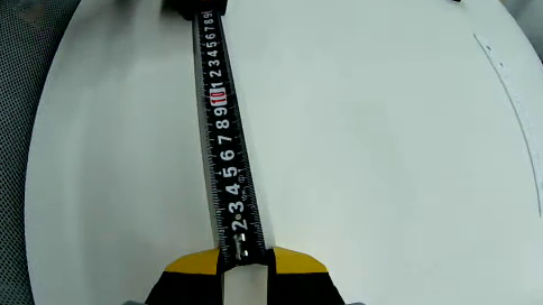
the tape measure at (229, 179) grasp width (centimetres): 2
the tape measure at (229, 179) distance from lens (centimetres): 12
